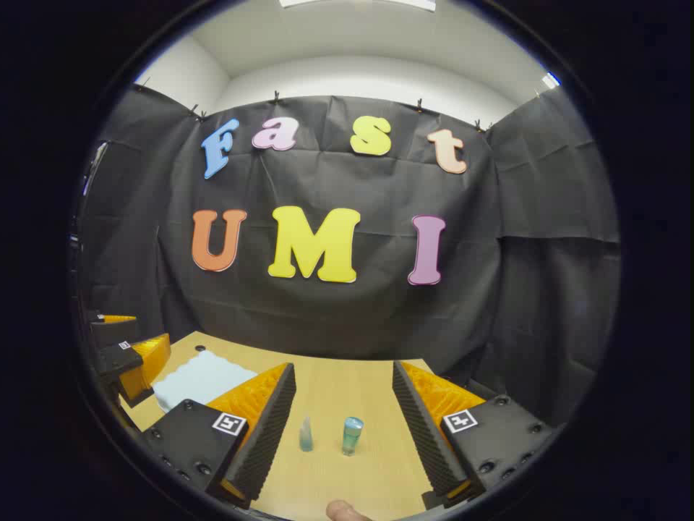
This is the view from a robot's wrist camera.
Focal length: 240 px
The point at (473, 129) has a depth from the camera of 95 cm.
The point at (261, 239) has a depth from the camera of 88 cm.
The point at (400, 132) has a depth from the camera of 89 cm.
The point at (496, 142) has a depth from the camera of 94 cm.
